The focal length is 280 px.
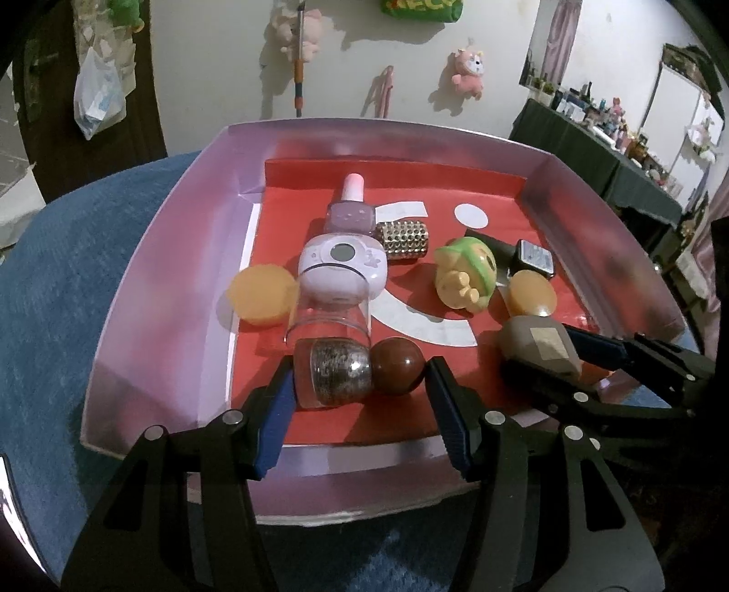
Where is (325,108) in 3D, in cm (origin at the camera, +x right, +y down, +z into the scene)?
(-16.4, -81.2, 105.3)

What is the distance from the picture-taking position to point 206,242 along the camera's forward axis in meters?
0.15

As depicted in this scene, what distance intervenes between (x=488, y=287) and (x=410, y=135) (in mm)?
141

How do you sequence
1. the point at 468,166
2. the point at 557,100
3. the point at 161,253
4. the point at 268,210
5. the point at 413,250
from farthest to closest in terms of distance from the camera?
the point at 557,100
the point at 468,166
the point at 268,210
the point at 413,250
the point at 161,253

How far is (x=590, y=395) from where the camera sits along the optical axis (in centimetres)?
8.0

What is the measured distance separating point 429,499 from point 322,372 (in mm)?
62

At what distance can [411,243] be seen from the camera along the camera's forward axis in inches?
6.82

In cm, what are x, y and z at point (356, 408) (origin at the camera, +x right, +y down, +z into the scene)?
(-0.2, 5.5, 12.4)

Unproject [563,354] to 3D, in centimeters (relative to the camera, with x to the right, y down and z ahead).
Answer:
(11.1, 3.5, 12.3)

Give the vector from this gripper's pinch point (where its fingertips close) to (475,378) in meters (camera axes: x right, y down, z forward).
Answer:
(0.062, 0.013, 0.010)

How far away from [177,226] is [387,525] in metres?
0.17

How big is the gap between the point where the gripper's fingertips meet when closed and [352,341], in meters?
0.02

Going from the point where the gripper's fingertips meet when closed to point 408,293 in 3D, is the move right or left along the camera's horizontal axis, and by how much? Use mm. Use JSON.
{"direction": "right", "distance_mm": 29}

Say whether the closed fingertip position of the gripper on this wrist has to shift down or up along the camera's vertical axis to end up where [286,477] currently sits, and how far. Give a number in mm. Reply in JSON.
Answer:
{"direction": "down", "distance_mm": 47}

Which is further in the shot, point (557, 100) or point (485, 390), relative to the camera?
point (557, 100)

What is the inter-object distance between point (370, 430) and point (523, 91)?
1663 millimetres

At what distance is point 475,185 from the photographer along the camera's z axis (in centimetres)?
24.4

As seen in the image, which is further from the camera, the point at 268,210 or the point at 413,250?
the point at 268,210

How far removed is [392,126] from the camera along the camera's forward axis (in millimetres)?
197

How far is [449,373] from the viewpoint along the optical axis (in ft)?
0.33

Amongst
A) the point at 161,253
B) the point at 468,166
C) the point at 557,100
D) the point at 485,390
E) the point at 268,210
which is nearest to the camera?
the point at 161,253

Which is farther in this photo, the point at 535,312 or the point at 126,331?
the point at 535,312

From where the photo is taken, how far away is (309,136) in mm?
194

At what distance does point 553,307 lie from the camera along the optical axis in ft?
0.50

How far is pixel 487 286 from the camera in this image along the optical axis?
5.88 inches

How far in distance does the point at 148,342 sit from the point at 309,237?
0.13 m

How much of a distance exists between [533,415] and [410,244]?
5.07 inches
